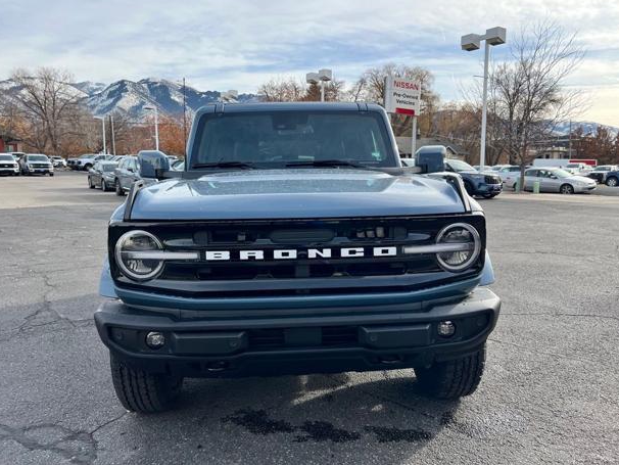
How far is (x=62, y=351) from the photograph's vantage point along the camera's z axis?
4.05 m

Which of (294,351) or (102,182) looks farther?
(102,182)

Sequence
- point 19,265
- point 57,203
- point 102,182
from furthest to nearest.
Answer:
point 102,182, point 57,203, point 19,265

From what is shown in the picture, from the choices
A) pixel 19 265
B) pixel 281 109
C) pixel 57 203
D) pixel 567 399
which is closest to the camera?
pixel 567 399

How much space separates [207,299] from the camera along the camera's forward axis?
7.38ft

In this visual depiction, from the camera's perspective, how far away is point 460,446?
2641 mm

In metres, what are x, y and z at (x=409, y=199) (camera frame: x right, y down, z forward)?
(0.48, -0.16, 2.44)

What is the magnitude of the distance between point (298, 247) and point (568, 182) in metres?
27.4

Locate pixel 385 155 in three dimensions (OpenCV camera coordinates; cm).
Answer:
(59, -59, 388)

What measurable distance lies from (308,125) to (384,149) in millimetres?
625

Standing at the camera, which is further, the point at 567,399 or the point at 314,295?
the point at 567,399

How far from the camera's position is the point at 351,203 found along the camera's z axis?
2352 millimetres

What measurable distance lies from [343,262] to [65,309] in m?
4.02

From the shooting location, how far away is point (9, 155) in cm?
4038

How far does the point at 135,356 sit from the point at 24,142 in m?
82.2

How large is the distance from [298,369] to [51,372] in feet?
7.37

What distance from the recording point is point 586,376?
11.4 ft

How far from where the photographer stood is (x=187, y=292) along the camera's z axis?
228 cm

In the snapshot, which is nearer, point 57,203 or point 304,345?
point 304,345

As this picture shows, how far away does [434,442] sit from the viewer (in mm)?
2680

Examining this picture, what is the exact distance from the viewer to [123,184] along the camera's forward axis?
19.3 meters

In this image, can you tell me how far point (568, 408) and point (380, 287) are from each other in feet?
5.43

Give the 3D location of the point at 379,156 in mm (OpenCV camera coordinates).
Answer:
(540, -584, 3880)
